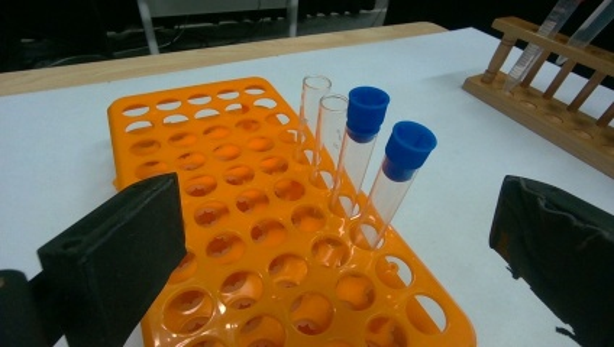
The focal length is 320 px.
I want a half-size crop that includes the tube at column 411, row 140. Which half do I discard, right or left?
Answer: left
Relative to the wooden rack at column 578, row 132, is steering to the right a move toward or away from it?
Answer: toward
